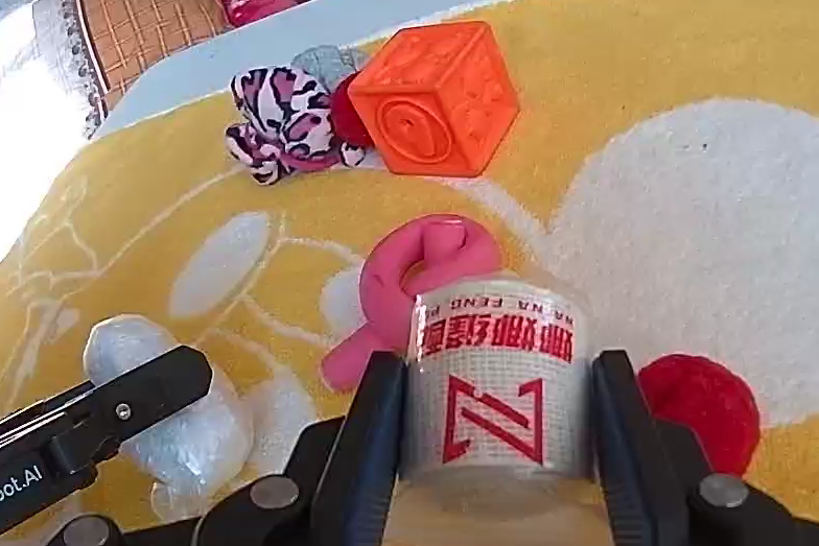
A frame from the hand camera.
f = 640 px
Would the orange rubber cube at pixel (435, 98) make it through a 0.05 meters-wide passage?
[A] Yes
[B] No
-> [B]
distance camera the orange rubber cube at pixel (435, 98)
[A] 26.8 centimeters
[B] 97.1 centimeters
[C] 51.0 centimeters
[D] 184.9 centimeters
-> [A]
